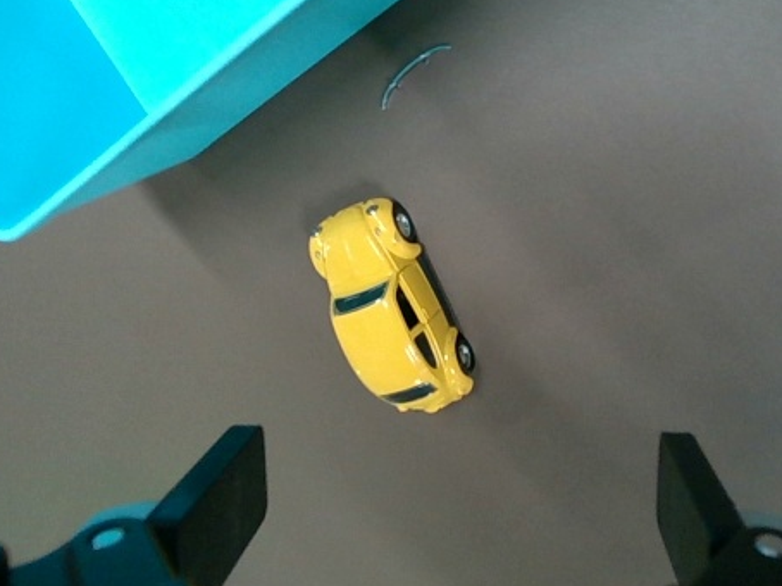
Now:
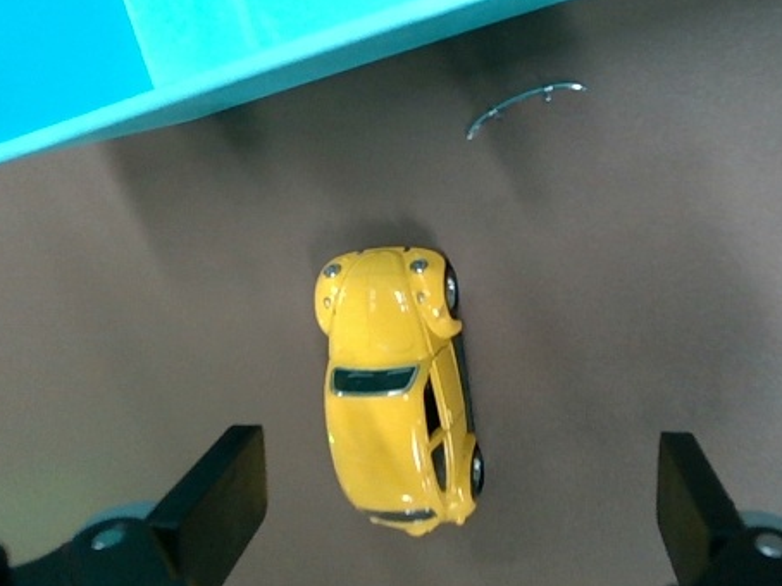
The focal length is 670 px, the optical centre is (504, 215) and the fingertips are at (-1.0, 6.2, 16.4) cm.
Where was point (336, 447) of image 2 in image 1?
[348, 351]
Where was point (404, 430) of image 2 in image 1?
[390, 329]
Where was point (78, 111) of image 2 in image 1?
[99, 152]
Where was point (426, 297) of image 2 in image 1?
[382, 230]
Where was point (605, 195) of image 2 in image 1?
[492, 120]
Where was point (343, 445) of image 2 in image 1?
[352, 349]
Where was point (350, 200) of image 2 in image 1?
[321, 181]
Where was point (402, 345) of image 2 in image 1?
[374, 269]
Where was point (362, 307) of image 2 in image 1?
[341, 251]
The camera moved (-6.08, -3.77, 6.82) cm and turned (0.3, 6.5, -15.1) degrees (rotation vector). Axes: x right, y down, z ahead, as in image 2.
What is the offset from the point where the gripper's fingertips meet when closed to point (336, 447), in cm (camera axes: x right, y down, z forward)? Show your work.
Same point in image 1: (348, 351)
Lens distortion: small
With the camera's turn undone = (348, 351) rotated by (-0.3, -6.5, 15.1) degrees = (234, 302)
Parallax in y = 302 - 447 = -145 px
Pixels from centre = 302 - 215 = 87 px
Depth = (focal length · move down - pixels from centre · move ahead) / parallax = (670 · (-3.77) - 87 · 6.82) / (-145) = (-2525.9 - 593.34) / (-145) = -3119.24 / (-145) = 21.5 cm
Right of the camera = (x - centre x) · depth / focal length = (336 - 504) · 21.5 / 670 = -5.4 cm
Down from the camera = (y - centre y) · depth / focal length = (447 - 215) · 21.5 / 670 = 7.4 cm
Offset = (right, down, depth) - fingertips = (-5.4, 7.4, 21.5) - (-1.0, 6.2, 16.4) = (-4.4, 1.2, 5.1) cm
Between the fingers? no
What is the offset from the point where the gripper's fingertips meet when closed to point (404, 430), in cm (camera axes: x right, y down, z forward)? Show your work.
Same point in image 1: (390, 329)
Lens distortion: small
With the camera's turn undone = (390, 329) rotated by (-0.3, -6.5, 15.1) degrees = (283, 291)
Parallax in y = 291 - 430 = -139 px
Pixels from centre = 291 - 215 = 76 px
Depth = (focal length · move down - pixels from centre · move ahead) / parallax = (670 · (-3.77) - 76 · 6.82) / (-139) = (-2525.9 - 518.32) / (-139) = -3044.22 / (-139) = 21.9 cm
Right of the camera = (x - centre x) · depth / focal length = (404 - 504) · 21.9 / 670 = -3.3 cm
Down from the camera = (y - centre y) · depth / focal length = (430 - 215) · 21.9 / 670 = 7.0 cm
Offset = (right, down, depth) - fingertips = (-3.3, 7.0, 21.9) - (-1.0, 6.2, 16.4) = (-2.3, 0.8, 5.5) cm
Between the fingers? no
